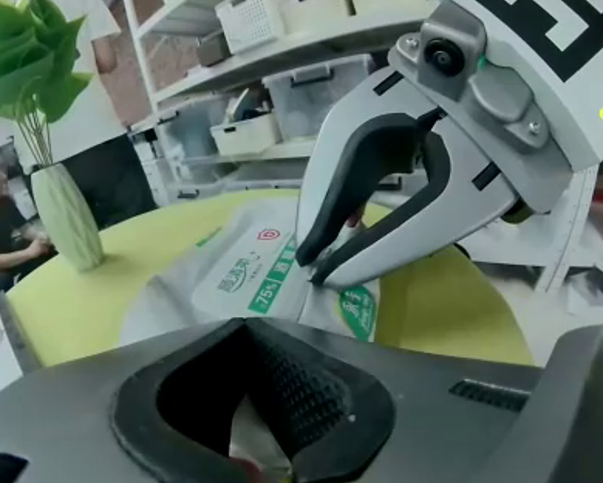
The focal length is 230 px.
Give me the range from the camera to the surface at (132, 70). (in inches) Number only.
67

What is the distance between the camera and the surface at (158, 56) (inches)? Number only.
59

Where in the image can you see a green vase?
(65, 219)

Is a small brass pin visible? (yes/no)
no

